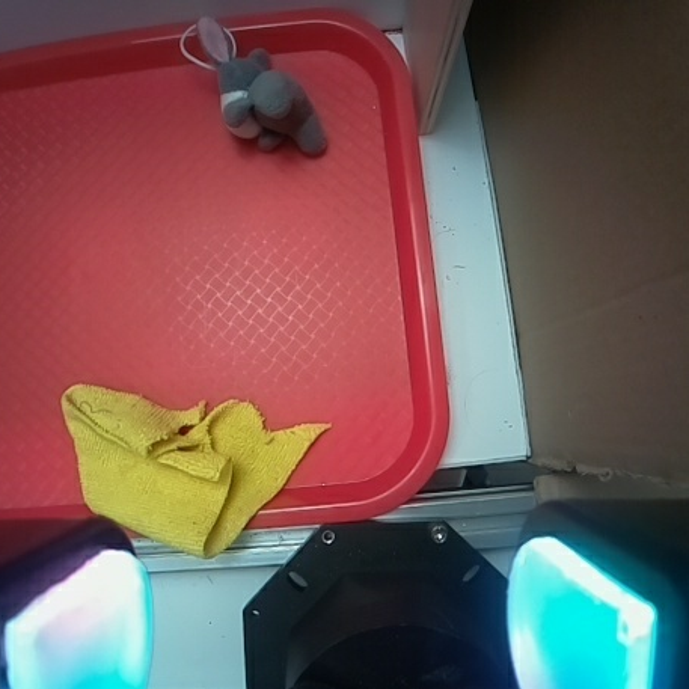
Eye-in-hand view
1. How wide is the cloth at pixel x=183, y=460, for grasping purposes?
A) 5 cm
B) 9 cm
B
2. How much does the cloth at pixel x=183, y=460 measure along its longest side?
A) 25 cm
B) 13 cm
B
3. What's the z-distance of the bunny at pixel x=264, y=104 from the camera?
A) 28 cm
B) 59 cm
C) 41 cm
A
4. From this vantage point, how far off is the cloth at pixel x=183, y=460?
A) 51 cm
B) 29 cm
B
